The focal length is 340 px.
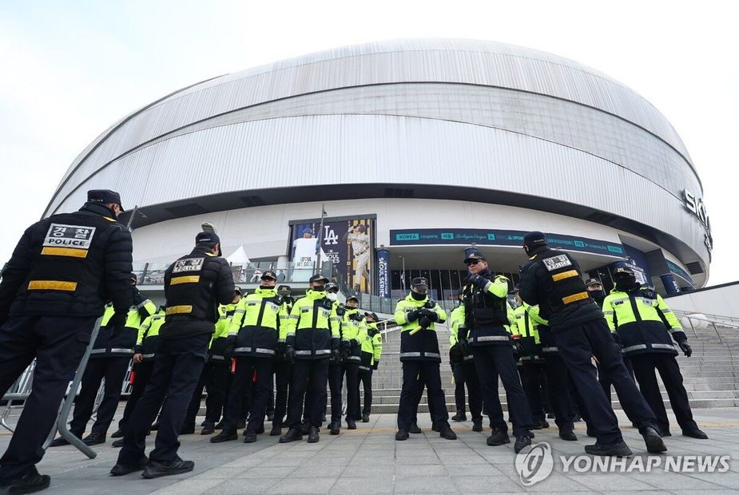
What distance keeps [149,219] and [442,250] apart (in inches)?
1167

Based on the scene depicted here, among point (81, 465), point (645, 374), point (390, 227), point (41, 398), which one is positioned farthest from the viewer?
point (390, 227)

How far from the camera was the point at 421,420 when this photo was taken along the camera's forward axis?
6.61 metres

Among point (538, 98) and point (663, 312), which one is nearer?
point (663, 312)

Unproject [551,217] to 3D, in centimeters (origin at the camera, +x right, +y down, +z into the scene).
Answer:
(1659, -273, 3138)

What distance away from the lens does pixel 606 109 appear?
3575cm

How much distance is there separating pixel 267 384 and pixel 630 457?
4.25 m

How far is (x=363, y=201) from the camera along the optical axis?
30.6m

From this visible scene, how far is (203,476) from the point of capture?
9.12 feet

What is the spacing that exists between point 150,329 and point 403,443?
4.58m

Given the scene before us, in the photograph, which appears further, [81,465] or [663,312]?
[663,312]

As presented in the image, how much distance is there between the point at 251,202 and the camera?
3206 centimetres

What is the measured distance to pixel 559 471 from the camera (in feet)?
8.76

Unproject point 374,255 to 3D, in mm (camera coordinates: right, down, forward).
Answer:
(365, 578, 26219)

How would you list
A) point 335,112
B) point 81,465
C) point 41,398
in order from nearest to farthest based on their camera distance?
point 41,398, point 81,465, point 335,112

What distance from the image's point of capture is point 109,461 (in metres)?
3.58

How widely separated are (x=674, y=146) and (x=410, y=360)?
49667 mm

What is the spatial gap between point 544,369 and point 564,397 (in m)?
1.09

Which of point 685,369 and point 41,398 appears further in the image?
point 685,369

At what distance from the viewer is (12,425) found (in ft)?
18.5

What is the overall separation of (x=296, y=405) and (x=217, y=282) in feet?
7.61

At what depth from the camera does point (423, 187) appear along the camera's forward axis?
29.2 m

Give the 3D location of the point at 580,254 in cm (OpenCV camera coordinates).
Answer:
(1780, 57, 2906)
